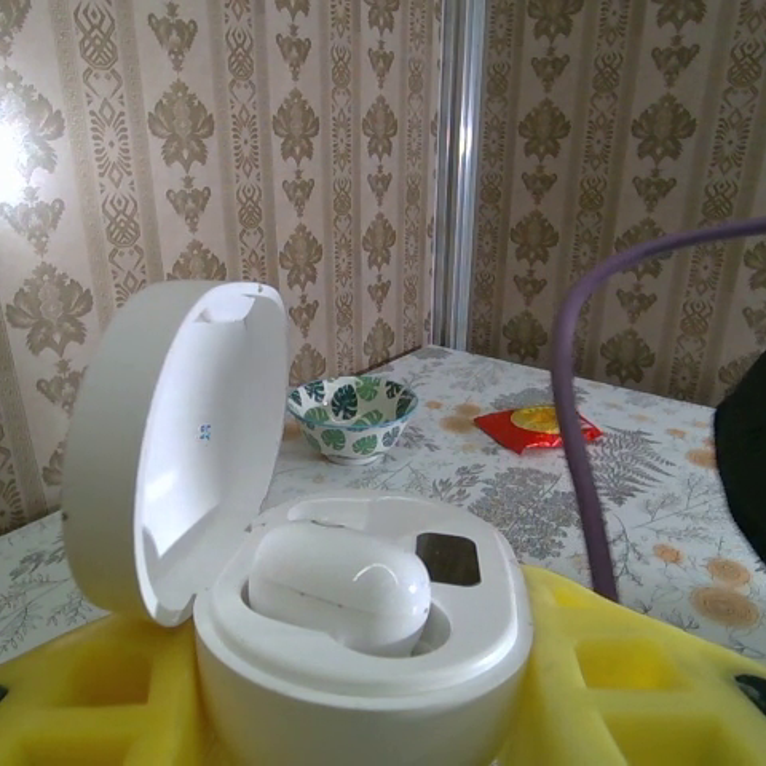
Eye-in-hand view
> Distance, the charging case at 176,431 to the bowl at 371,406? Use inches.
22 inches or so.
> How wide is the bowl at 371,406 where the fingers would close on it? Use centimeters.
Best guess: 10 centimeters.
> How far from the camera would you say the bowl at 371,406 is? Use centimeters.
It's 63 centimeters away.
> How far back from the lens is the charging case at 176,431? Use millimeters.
Looks like 82 millimeters.
